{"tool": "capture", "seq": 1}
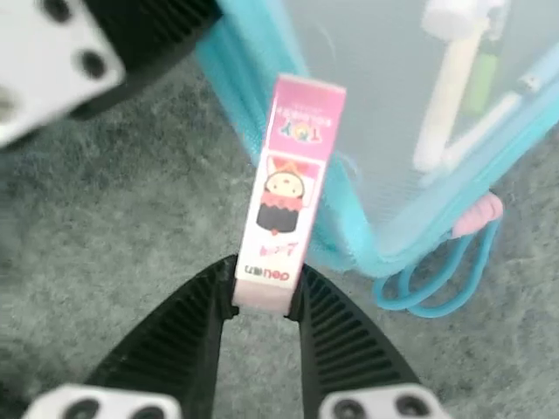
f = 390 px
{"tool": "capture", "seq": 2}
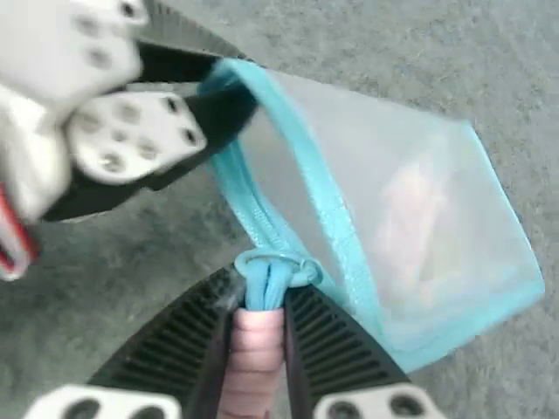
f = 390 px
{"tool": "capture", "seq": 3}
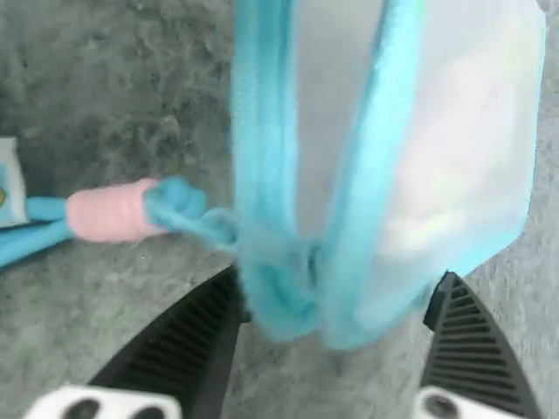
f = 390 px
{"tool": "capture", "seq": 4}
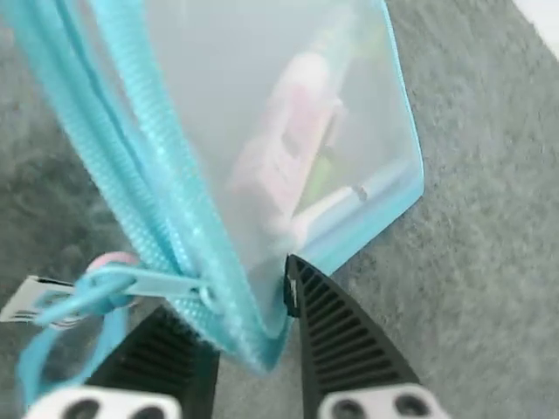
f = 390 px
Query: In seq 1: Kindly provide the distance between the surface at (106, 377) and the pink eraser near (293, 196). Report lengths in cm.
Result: 6.4
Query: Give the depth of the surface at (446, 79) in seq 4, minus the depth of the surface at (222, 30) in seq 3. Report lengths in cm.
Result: 13.0
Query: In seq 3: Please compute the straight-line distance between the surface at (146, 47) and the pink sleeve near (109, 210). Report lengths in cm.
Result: 6.4
